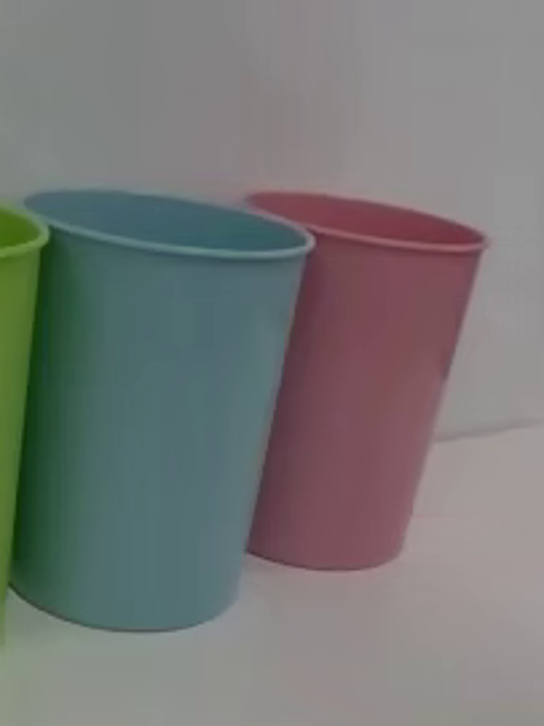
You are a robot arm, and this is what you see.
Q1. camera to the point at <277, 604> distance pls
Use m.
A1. 0.648 m

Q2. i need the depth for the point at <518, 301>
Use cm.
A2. 99.5 cm

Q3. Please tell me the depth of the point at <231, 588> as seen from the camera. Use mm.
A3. 632 mm

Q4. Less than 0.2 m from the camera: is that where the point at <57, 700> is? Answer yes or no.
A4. no

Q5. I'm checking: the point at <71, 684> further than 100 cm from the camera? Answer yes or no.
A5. no

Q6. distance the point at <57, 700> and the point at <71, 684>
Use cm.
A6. 1.8 cm

